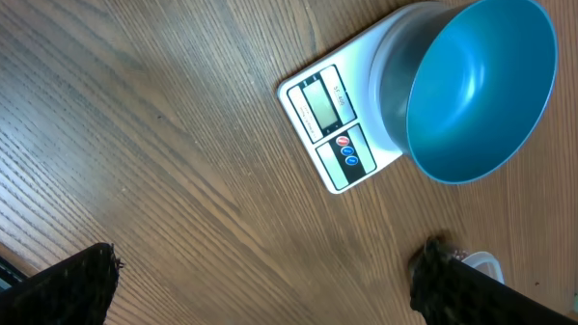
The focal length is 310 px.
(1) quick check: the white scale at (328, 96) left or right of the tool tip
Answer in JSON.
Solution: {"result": "right"}
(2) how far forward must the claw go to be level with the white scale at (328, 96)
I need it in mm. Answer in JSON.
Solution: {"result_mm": 239}
